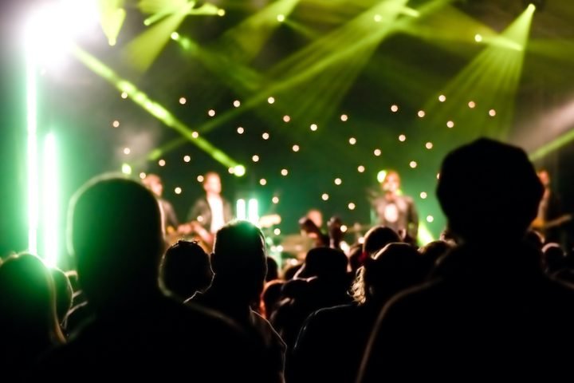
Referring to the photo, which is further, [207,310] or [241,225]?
[241,225]

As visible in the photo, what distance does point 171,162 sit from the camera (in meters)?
15.7

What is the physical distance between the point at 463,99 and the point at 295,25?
377 centimetres

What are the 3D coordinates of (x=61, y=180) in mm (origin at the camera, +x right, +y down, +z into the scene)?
(-4568, -218, 15562)

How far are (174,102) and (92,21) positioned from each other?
2.20 metres

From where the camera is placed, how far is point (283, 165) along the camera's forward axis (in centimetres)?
1580

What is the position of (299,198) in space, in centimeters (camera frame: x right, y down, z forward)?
(26, 14, 1585)

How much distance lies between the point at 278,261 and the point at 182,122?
11.9 feet

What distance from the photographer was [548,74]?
1510 centimetres

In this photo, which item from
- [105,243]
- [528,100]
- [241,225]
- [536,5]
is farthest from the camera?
[528,100]

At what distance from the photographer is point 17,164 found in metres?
6.75

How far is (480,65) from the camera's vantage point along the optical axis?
15336mm

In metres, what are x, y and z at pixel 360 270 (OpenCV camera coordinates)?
(0.40, 0.42, 4.12)

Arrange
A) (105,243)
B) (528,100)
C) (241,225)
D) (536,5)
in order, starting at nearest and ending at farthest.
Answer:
(105,243) → (241,225) → (536,5) → (528,100)

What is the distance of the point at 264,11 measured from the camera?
14.6m

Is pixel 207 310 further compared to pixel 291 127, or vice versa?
pixel 291 127

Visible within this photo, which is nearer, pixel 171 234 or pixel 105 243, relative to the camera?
pixel 105 243

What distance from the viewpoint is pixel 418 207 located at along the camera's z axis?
1611 cm

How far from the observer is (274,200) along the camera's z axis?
1580 centimetres

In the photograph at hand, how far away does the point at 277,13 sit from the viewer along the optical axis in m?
14.6

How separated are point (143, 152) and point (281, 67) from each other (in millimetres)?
3263

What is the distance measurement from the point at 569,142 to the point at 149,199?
1435cm

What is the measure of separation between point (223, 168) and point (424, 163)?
4.17 m
